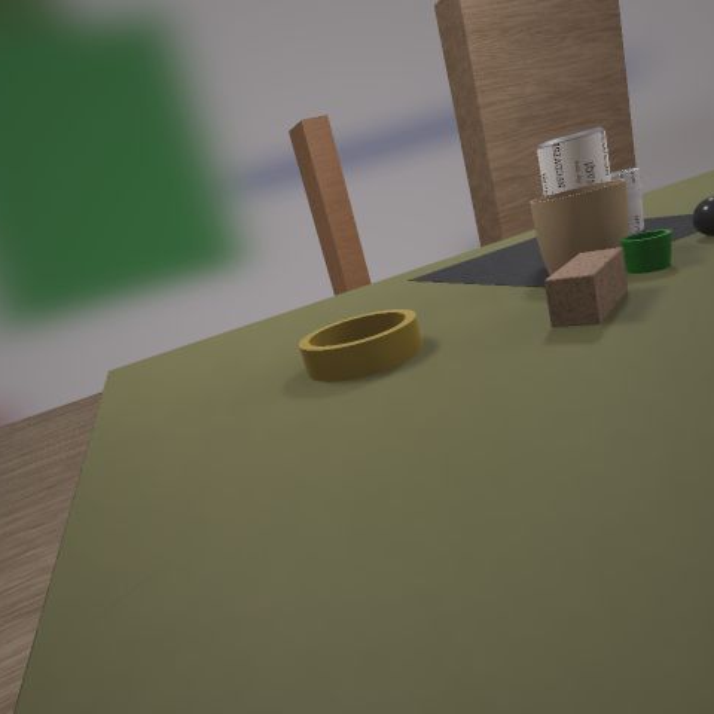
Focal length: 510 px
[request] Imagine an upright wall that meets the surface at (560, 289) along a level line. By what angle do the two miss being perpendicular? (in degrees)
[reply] 90
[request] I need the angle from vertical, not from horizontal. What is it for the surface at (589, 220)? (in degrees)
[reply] 2
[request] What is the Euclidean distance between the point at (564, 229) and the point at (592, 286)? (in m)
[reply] 0.146
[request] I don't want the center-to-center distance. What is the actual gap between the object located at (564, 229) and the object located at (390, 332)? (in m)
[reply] 0.161
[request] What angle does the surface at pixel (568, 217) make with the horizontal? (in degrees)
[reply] 89
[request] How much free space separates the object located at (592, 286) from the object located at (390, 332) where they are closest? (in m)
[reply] 0.091
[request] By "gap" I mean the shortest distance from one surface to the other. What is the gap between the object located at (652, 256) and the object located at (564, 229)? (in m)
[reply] 0.007
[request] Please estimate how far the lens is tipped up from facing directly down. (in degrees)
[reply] 74
